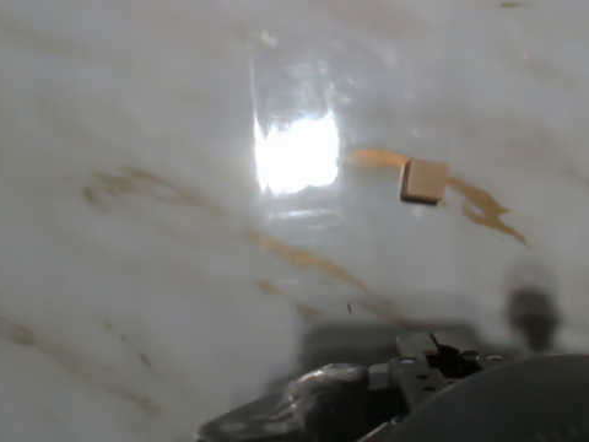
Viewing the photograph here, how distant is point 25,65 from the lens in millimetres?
314

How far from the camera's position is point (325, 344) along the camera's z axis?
0.305 meters

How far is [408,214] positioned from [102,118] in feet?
0.574

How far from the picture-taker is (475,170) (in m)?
0.303

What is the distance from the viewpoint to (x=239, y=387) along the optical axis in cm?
30.6

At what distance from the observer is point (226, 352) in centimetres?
30.7

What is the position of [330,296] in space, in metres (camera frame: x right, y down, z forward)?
(0.020, 0.042, 0.306)

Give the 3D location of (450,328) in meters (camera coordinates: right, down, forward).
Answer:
(0.087, 0.060, 0.302)

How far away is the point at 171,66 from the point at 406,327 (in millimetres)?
193

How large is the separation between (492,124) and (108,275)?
227 mm

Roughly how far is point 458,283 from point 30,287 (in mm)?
233

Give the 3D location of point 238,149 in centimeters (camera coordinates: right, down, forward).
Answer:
(-3.1, -3.9, 30.9)

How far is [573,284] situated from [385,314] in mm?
106

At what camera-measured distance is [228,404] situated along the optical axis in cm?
30.6

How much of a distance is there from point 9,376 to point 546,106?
1.077 feet

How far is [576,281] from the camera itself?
30.0cm

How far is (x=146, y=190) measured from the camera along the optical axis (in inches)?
12.24

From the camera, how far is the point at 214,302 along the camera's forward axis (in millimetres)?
308
